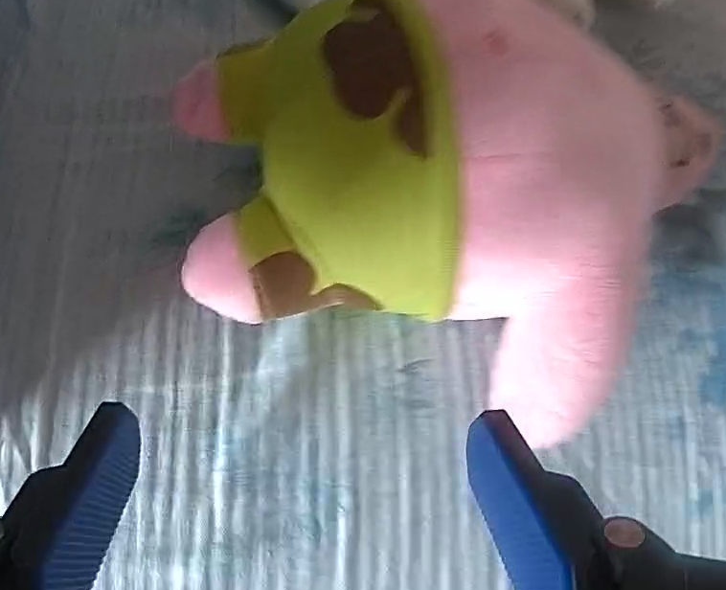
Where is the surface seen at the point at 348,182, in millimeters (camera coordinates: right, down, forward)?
(-5, -36, 188)

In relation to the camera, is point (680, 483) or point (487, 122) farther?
point (680, 483)

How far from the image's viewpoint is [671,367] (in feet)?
0.893

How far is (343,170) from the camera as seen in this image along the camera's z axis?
187mm

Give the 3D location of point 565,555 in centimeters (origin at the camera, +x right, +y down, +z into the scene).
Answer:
(3.1, 3.8, 7.7)

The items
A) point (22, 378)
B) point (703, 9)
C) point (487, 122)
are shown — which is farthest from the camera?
point (703, 9)

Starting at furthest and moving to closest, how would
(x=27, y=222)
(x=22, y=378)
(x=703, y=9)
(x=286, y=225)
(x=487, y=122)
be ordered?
1. (x=703, y=9)
2. (x=27, y=222)
3. (x=22, y=378)
4. (x=286, y=225)
5. (x=487, y=122)

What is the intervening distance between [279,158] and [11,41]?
0.856 ft

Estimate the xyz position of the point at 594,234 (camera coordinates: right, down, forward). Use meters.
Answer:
(0.079, -0.020, 0.190)

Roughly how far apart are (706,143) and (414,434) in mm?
210

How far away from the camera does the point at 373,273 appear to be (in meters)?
0.200

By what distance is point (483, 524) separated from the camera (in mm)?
238

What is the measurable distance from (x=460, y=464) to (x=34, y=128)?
0.944ft

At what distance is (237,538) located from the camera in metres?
0.227

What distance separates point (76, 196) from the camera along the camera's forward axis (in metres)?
0.276

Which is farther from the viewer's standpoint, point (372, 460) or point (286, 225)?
point (372, 460)

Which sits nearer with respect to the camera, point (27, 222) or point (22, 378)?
point (22, 378)

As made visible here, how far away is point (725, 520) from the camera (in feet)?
0.803

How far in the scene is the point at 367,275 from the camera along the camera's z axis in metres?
0.201

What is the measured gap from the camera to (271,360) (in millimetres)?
256

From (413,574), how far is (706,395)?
0.573 ft

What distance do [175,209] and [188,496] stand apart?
0.138 m

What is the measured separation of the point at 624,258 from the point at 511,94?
7.3 centimetres
